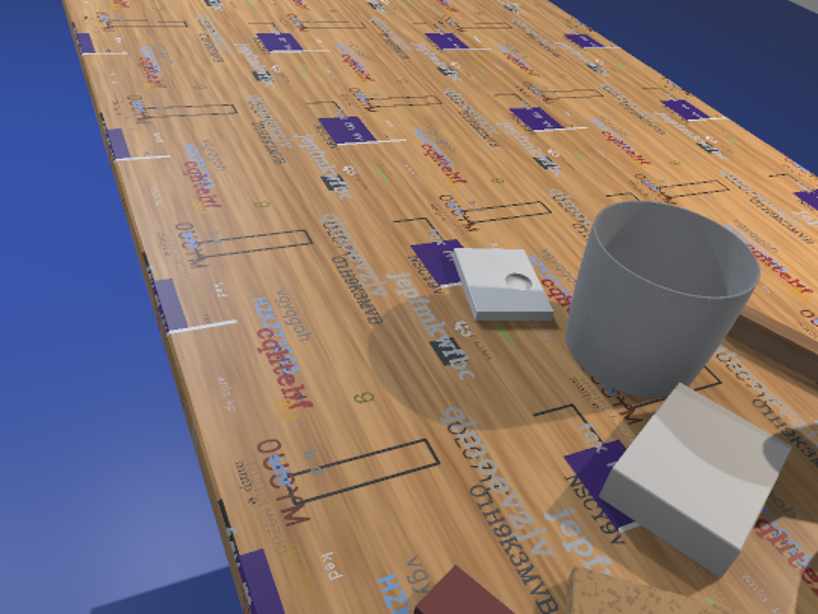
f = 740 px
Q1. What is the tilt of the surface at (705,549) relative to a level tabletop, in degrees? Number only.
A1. 90

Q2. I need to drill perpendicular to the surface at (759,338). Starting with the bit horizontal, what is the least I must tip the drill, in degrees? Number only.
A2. 0

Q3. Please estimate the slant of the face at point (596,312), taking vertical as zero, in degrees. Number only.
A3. 4

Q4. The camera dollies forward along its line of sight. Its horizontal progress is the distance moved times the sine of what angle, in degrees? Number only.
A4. 52

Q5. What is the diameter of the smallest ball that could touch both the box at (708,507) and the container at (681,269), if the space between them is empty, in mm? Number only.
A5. 8

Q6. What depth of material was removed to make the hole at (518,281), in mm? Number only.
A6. 3

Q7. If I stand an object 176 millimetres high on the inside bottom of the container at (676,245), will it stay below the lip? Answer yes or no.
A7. No.

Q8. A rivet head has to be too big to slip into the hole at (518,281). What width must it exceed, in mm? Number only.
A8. 22

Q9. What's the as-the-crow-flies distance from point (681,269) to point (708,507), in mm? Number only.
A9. 204

